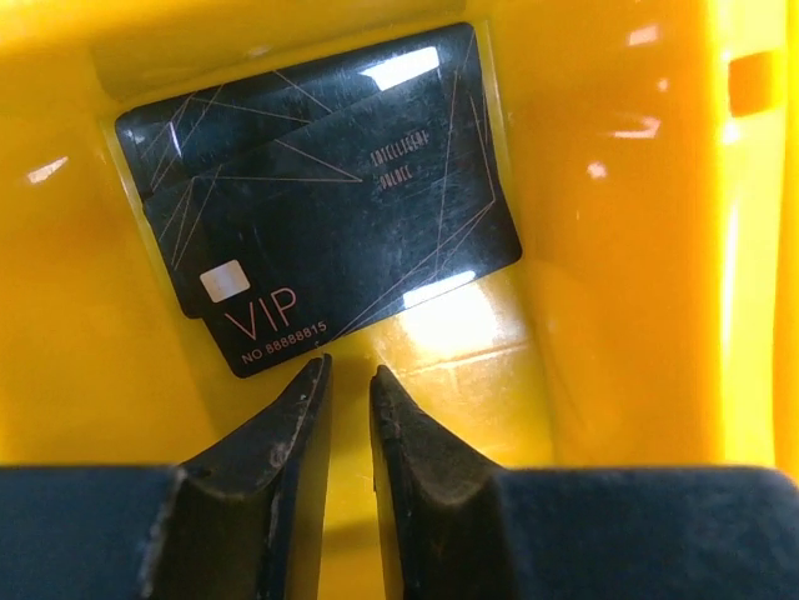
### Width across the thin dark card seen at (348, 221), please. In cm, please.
5.3

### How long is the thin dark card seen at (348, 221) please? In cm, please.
8.9

